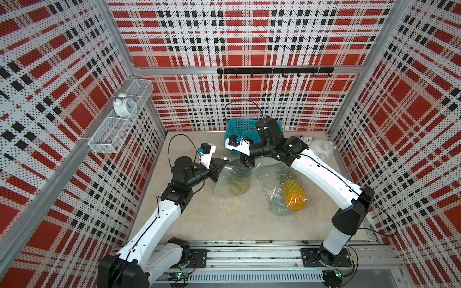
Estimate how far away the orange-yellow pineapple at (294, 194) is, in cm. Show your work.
Real span ≈ 16.2 cm
Opposite edges: (289, 178), (300, 210)
Span in the image = √((300 - 289)² + (210 - 178)²) = 34 px
Focal length ≈ 180 px
Depth = focal length · real span / span in the image = 180 · 16.2 / 34 = 85.8 cm
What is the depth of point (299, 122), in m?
1.244
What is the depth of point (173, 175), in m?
0.567
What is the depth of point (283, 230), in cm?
83.7
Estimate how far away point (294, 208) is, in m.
0.812
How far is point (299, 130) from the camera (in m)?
1.277
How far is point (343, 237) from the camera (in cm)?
53.7
